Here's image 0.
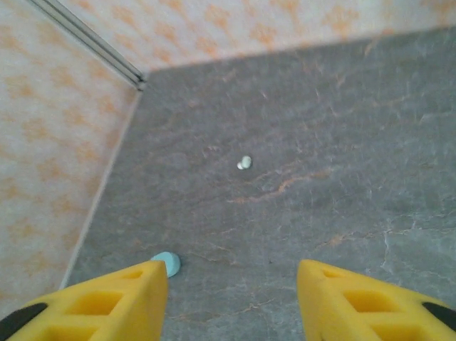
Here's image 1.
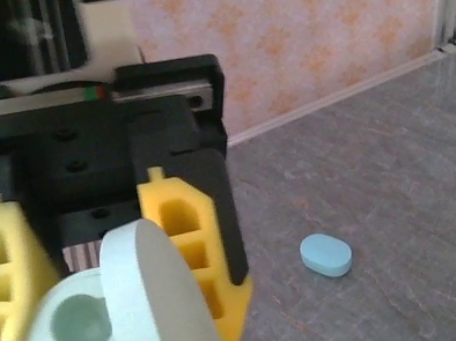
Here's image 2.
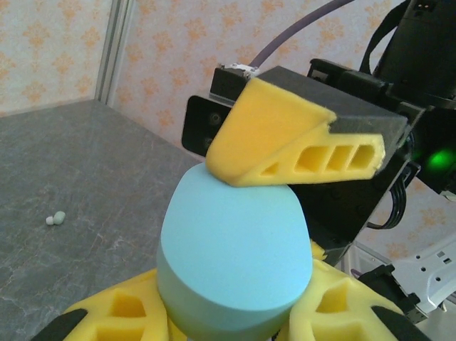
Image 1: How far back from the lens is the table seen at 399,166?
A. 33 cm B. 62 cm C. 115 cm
B. 62 cm
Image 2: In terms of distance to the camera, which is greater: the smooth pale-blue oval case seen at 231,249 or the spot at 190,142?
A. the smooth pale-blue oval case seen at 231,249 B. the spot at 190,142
B. the spot at 190,142
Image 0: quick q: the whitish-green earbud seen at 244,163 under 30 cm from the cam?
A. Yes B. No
B. No
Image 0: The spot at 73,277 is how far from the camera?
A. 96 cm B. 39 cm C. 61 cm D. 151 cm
C. 61 cm
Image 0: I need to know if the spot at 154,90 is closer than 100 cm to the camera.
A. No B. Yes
B. Yes
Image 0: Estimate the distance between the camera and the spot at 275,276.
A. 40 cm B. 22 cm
A. 40 cm
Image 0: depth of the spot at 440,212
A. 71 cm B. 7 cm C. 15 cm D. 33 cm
D. 33 cm
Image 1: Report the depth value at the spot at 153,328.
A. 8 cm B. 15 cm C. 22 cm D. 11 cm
A. 8 cm
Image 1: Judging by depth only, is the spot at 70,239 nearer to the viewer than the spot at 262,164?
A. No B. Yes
B. Yes
